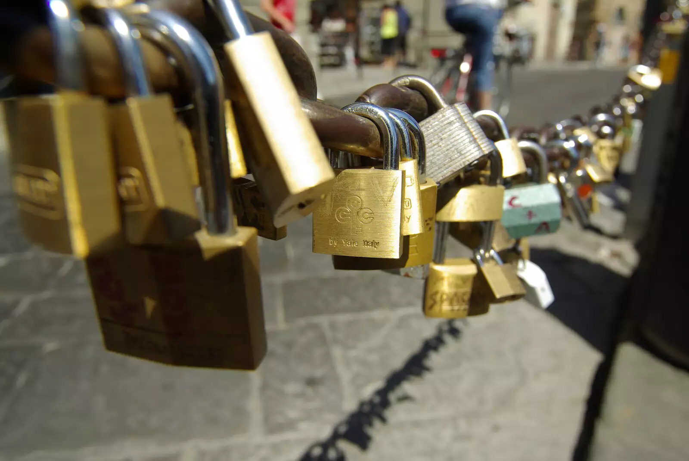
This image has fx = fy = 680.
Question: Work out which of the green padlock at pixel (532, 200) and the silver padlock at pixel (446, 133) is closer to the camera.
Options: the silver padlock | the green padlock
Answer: the silver padlock

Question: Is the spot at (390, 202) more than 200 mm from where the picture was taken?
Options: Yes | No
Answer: Yes

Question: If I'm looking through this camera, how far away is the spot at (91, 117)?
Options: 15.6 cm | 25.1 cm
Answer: 25.1 cm

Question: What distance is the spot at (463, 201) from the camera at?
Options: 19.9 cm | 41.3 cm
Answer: 41.3 cm

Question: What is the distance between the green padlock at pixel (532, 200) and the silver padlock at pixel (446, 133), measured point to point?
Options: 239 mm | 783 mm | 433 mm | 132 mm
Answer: 132 mm

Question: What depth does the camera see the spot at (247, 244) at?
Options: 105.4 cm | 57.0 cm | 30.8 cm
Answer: 30.8 cm

